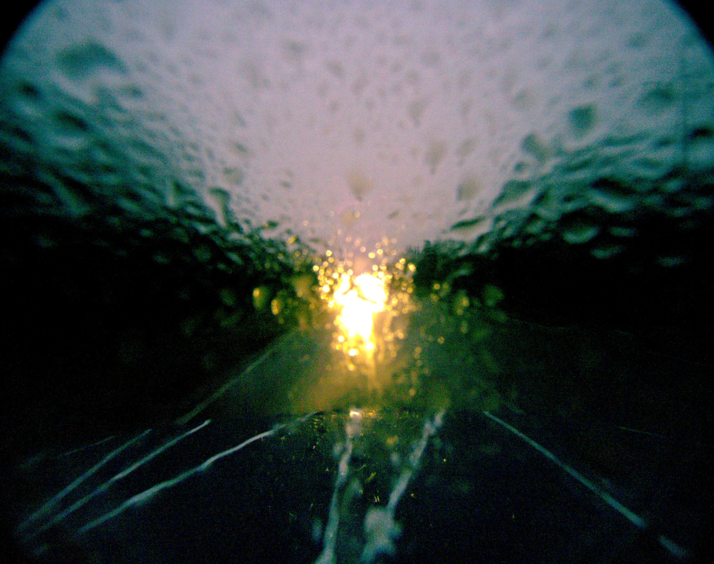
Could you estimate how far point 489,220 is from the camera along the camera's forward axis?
19.8 m

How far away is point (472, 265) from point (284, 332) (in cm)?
1944

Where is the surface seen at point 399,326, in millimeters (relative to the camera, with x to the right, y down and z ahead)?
(1511, 1534, 9230)

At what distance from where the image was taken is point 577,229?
39.4 feet

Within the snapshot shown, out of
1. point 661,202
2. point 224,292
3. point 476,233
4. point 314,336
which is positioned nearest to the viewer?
point 314,336

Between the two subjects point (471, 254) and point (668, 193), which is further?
point (471, 254)

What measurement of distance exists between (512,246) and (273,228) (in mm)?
58929

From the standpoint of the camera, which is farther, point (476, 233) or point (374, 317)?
point (476, 233)

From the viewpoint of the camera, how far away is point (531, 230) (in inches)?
578

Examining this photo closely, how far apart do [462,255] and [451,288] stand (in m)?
3.72

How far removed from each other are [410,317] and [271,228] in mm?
61249

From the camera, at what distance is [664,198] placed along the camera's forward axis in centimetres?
911

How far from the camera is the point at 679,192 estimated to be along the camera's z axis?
321 inches

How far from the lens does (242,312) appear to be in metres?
15.0

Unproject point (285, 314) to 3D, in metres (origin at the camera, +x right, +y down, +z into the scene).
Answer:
(-4.24, 1.72, 14.55)

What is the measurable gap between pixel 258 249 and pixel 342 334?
29.1m

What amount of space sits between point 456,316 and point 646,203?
8.17 metres

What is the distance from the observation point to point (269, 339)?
7.60 m

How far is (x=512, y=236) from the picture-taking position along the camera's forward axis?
18644 millimetres

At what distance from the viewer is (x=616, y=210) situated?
10119mm

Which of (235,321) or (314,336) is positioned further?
(235,321)

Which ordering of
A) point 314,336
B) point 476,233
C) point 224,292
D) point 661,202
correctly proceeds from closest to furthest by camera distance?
1. point 314,336
2. point 661,202
3. point 224,292
4. point 476,233

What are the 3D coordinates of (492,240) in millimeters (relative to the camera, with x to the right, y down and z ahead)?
(11785, -3866, 22113)
